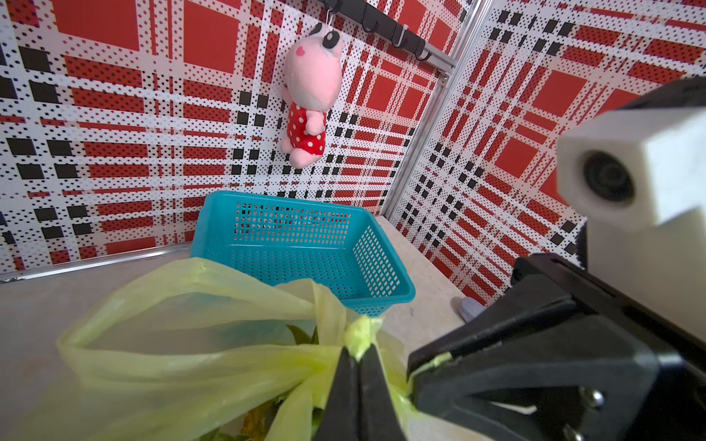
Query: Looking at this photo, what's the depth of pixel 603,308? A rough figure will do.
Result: The camera is 10 centimetres from pixel 603,308.
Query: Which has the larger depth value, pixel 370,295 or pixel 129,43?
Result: The more distant is pixel 370,295.
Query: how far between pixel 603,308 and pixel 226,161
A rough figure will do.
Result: Approximately 53 centimetres.
